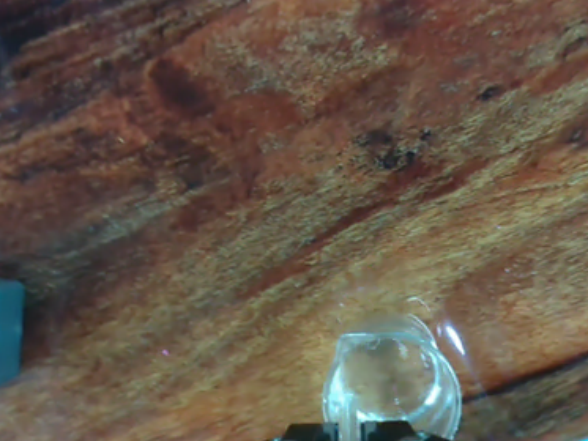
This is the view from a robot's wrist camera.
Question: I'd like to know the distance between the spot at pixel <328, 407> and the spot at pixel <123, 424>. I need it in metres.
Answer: 0.161 m.

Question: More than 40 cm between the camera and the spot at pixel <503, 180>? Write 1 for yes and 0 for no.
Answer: 1

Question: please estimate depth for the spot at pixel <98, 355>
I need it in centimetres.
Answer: 56.0 cm.

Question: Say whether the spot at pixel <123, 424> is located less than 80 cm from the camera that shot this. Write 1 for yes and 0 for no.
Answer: 1

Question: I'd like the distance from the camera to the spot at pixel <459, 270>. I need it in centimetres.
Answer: 53.3 cm.

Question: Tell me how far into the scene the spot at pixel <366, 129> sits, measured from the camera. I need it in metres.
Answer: 0.537 m.

